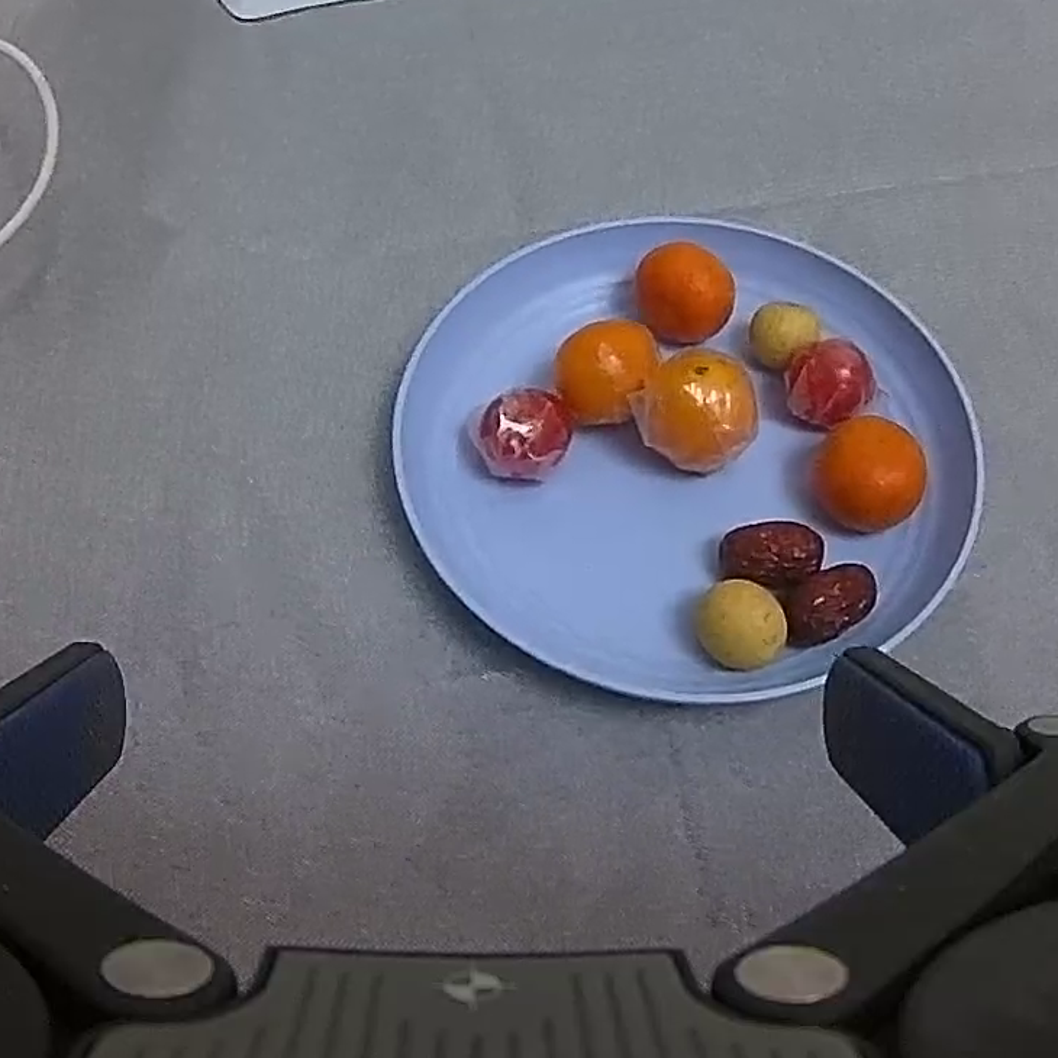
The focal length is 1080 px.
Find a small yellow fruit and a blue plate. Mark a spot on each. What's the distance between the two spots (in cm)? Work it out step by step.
Small yellow fruit: pixel (742, 628), depth ≈ 30.6 cm
Blue plate: pixel (589, 568), depth ≈ 34.2 cm
Offset in the image plane ≈ 4.4 cm
Depth offset = 34.2 - 30.6 = 3.6 cm
Straight-line distance = √(offset in the image plane² + depth offset²) = √(4.4² + 3.6²) = 5.7 cm
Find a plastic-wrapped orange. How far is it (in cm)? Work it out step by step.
Position in the image: (694, 412)
Edges: (651, 371), (748, 445)
Apparent span = √((748 - 651)² + (445 - 371)²) = 122 px
Real span ≈ 4.0 cm
Depth = focal length · real span / apparent span = 1080 · 4.0 / 122 = 35.4 cm
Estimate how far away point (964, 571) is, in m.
0.334
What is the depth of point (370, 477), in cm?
36.0
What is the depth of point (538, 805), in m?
0.297
